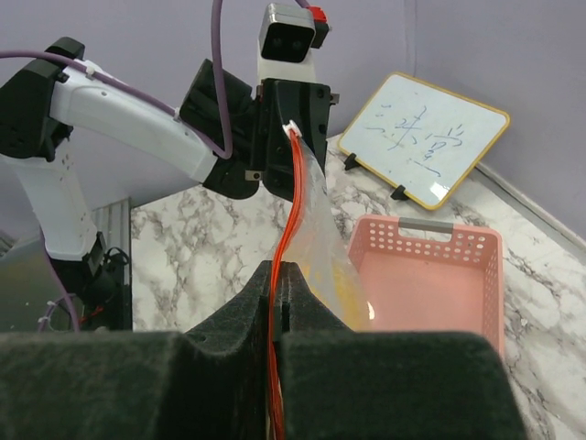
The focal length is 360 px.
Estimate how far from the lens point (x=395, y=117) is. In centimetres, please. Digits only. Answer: 76.1
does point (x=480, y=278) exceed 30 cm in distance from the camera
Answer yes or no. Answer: Yes.
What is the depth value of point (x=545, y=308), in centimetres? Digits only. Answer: 50.9
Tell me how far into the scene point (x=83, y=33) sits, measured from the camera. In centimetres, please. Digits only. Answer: 64.8
